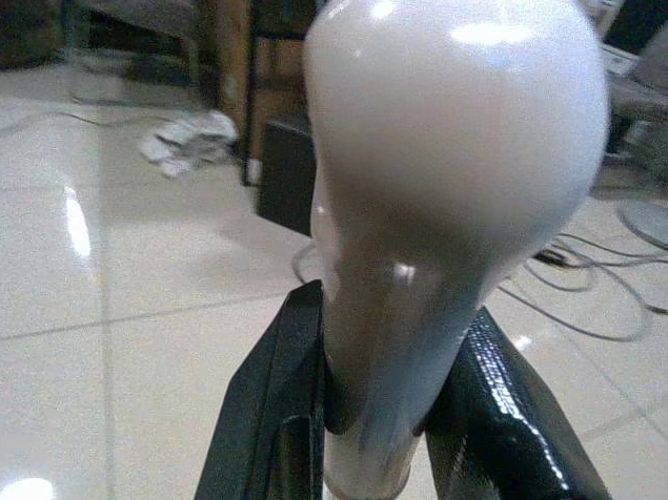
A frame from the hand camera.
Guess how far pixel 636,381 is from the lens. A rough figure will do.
98 centimetres
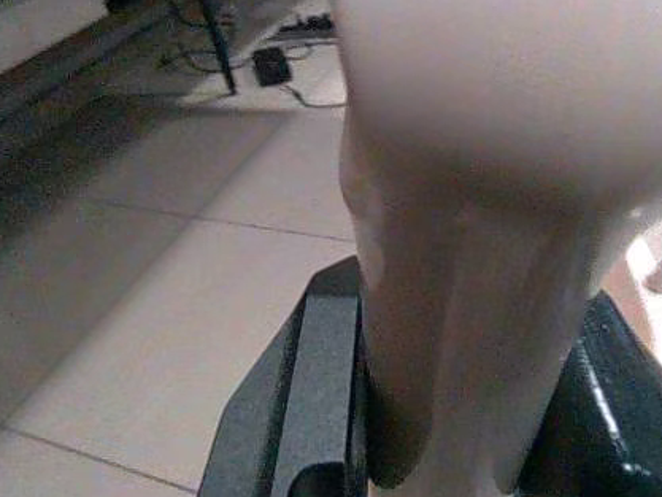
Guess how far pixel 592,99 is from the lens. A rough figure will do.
5 centimetres
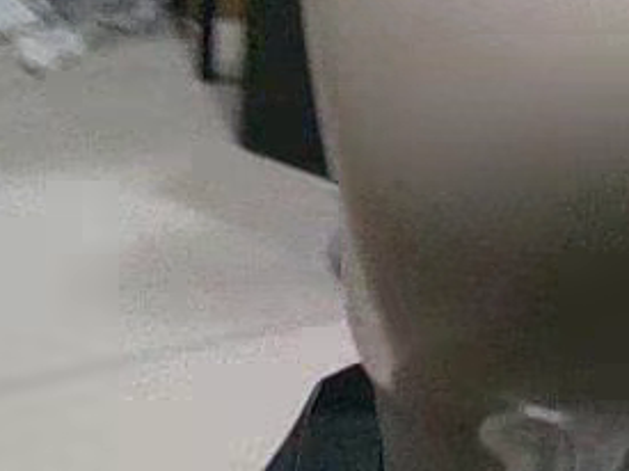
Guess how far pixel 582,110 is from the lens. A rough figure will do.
5 centimetres
